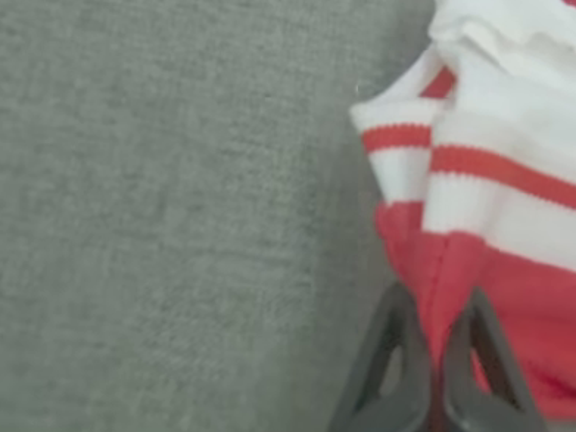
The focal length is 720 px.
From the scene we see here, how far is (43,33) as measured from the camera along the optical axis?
143mm

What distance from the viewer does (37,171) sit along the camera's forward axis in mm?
128

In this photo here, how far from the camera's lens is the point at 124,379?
0.113 m

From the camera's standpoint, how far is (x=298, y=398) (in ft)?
0.382

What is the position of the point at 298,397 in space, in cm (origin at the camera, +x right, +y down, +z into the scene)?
(0.2, 3.0, 11.6)

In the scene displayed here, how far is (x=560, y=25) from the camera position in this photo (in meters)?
0.143

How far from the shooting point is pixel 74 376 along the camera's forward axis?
11.2cm

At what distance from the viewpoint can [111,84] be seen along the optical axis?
140mm

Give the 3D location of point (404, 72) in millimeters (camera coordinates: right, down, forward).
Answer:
(26, -32, 159)

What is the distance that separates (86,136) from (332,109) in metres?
0.047

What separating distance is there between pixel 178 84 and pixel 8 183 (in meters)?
0.036

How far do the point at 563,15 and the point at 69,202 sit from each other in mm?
103

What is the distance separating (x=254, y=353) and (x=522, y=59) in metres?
0.077

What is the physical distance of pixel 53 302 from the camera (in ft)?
0.384

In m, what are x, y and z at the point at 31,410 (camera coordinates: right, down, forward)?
(-0.037, 0.029, 0.109)

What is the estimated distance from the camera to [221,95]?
0.144 meters
